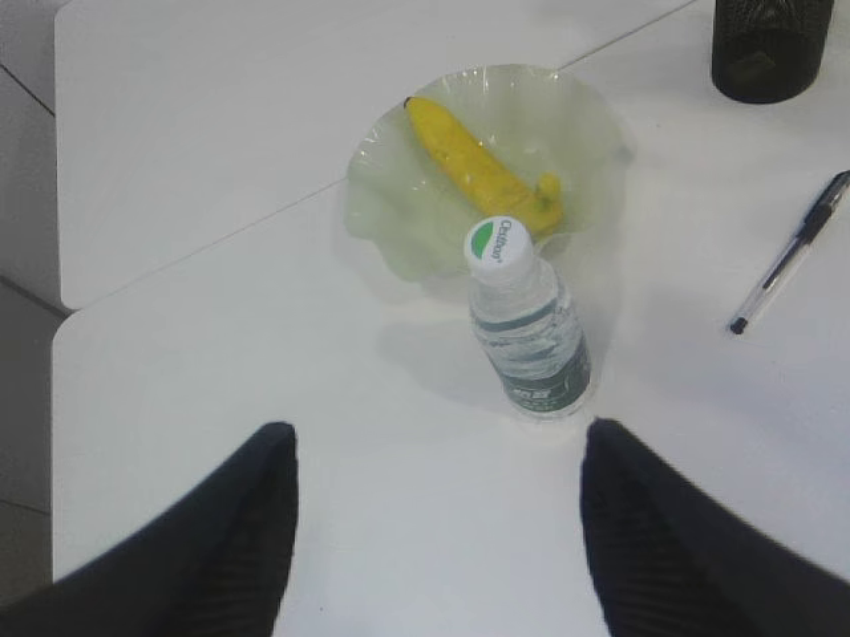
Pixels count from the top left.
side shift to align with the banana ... 4.6 centimetres right
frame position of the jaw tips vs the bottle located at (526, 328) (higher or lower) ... lower
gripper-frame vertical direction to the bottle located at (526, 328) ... down
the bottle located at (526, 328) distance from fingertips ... 22.5 centimetres
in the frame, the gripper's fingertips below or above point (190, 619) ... above
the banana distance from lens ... 50.6 centimetres
